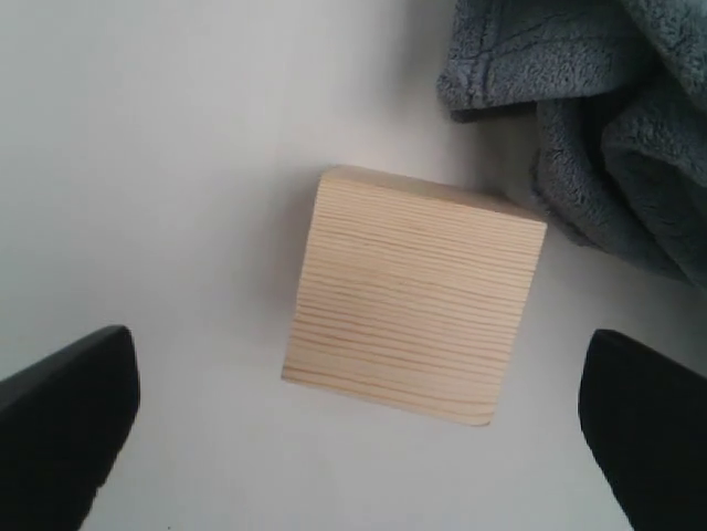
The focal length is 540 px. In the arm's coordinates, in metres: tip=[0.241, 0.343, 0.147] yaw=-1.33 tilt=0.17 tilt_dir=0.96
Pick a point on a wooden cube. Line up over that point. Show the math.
Wooden cube: pixel (414, 292)
Spot straight below the gripper: (376, 292)
Error right in the picture ≈ 0.014 m
Error up in the picture ≈ 0.001 m
Picture right, in the arm's axes = (cos(yaw), sin(yaw)) = (cos(-1.33), sin(-1.33)) = (0.238, -0.971)
Picture up, in the arm's axes = (-sin(yaw), cos(yaw)) = (0.971, 0.238)
Move = error right × picture right + error up × picture up = 0.014 × (0.238, -0.971) + 0.001 × (0.971, 0.238) = (0.004, -0.013) m
Goal = tip + move = (0.241, 0.343) + (0.004, -0.013) = (0.245, 0.330) m
Length of the move = √(0.004² + (-0.013)²) = 0.014 m
Lined up to begin with (within 0.02 m)? 0.014 < 0.02, so yes
